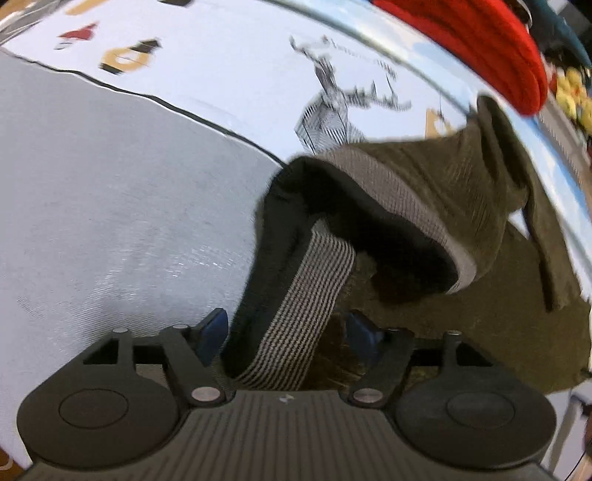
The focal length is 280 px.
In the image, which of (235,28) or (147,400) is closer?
(147,400)

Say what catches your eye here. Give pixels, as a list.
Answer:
- red knitted garment [474,48]
- grey-and-black striped elastic waistband [307,303]

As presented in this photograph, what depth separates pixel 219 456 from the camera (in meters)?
0.041

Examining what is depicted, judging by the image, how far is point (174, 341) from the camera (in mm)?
87

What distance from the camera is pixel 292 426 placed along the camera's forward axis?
5.1 centimetres

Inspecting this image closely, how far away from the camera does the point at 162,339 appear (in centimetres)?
8.8

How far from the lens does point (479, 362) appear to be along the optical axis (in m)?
0.070

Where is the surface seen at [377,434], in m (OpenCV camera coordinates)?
(0.019, 0.040, 0.046)

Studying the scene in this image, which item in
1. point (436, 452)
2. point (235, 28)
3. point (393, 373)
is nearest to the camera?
point (436, 452)

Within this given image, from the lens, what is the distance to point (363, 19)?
339mm

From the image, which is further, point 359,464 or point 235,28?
point 235,28

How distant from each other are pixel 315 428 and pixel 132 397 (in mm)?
44

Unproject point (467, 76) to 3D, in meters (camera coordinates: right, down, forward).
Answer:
(0.399, -0.376, 0.425)

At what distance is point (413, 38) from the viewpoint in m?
0.381

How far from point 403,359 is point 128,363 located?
0.086 m

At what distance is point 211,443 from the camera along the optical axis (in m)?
0.044
